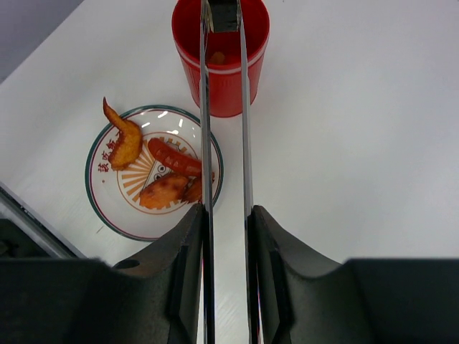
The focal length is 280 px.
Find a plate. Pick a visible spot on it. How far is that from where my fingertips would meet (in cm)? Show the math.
Where the fingertips would meet: at (229, 211), depth ≈ 14.9 cm
Plate: at (113, 190), depth ≈ 41.1 cm
Ahead = object depth − fingertip depth = 41.1 − 14.9 = 26.2 cm
Right of the fingertips ≈ -17.3 cm
Down from the fingertips ≈ 0.3 cm
Straight-line distance = √(ahead² + right² + down²) = √(26.2² + (-17.3)² + 0.3²) = 31.4 cm
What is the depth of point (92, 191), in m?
0.401
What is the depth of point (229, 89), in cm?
33.6
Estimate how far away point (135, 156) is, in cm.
40.9
